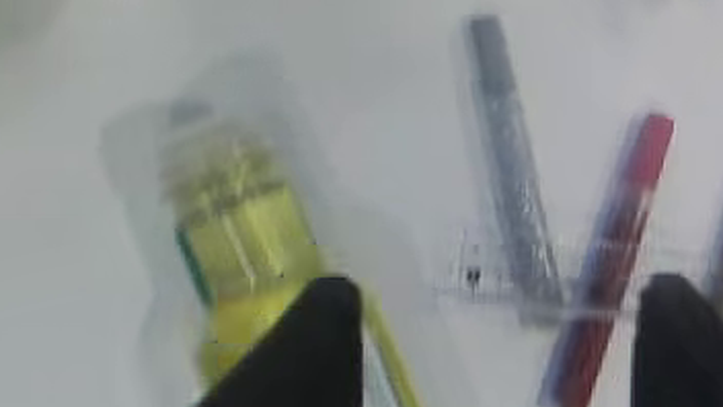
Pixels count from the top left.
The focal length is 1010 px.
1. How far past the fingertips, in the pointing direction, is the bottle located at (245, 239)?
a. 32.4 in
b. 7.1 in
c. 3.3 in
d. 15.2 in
b
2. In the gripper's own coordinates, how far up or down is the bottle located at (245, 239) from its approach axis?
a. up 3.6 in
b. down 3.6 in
b
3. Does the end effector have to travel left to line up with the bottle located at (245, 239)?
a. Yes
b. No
a
